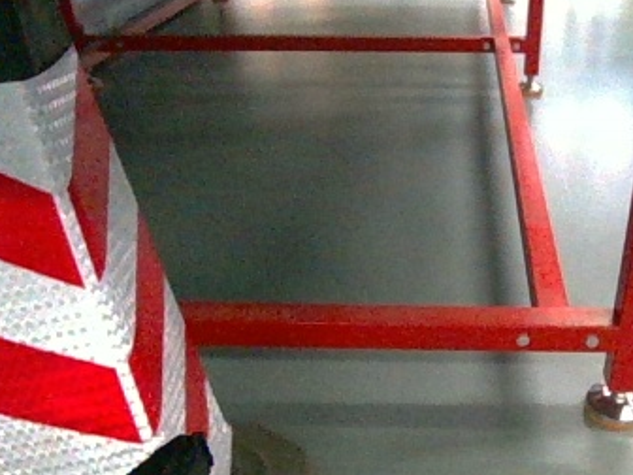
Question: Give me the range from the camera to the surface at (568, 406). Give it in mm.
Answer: 920 mm

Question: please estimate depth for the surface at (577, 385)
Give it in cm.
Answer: 95.1 cm

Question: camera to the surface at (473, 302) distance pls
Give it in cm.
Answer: 114.4 cm

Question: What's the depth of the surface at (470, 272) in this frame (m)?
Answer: 1.222 m

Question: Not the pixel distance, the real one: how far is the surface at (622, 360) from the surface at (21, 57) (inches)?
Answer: 26.8 in

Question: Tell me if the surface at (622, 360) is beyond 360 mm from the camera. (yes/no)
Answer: yes

